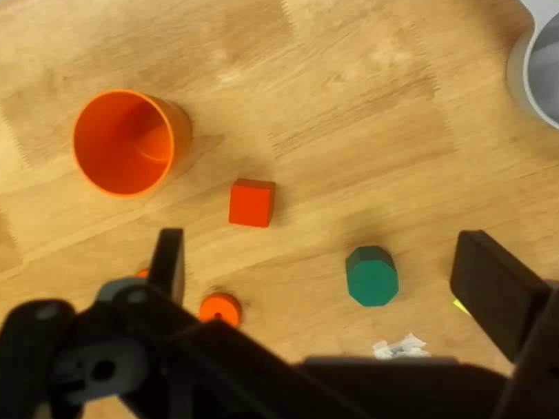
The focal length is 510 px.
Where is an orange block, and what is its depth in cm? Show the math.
Position in the image: (251, 207)
Edges: (249, 225), (254, 180)
Span in the image = sqrt((254 - 249)^2 + (225 - 180)^2) = 45 px
Actual span: about 3.7 cm
Depth = focal length * actual span / span in the image = 510 * 3.7 / 45 = 41.9 cm
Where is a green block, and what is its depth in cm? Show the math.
Position in the image: (373, 283)
Edges: (370, 247), (374, 306)
Span in the image = sqrt((374 - 370)^2 + (306 - 247)^2) = 59 px
Actual span: about 4.6 cm
Depth = focal length * actual span / span in the image = 510 * 4.6 / 59 = 39.8 cm
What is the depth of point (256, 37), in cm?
40.4
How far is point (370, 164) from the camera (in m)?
0.404
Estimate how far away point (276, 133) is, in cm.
41.6
